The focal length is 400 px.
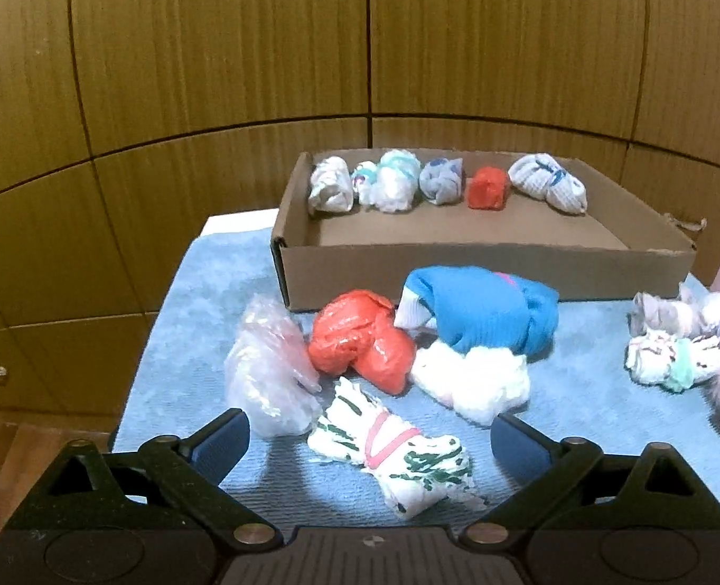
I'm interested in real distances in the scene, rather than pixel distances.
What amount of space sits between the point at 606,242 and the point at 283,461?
1.056 ft

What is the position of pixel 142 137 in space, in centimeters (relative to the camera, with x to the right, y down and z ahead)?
(-23.2, -17.2, 35.6)

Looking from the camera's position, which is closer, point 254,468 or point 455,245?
point 254,468

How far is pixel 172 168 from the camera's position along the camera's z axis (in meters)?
0.381

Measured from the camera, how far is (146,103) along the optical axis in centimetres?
33.6

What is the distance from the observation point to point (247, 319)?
18.5 cm

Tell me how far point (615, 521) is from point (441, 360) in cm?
11.9

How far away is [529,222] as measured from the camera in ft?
1.105

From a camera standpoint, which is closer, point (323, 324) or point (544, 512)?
point (544, 512)

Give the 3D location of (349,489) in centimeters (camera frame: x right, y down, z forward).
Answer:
(-0.4, 7.6, 14.0)

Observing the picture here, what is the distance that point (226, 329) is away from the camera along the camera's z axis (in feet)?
0.730

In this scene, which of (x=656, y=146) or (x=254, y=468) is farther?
(x=656, y=146)

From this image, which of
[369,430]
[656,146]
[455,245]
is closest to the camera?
[369,430]

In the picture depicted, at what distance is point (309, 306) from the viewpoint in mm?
229

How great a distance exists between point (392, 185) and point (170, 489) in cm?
31.0

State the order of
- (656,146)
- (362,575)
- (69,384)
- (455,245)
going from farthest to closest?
(69,384) → (656,146) → (455,245) → (362,575)

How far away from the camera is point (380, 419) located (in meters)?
0.144

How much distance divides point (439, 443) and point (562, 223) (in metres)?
0.292

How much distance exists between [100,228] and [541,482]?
0.507 m

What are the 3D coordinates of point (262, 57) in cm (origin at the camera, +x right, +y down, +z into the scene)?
(-9.5, -23.1, 33.1)

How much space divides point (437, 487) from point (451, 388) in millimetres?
50

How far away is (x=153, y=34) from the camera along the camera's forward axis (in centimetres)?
29.5

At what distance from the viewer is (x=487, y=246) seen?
0.204 meters
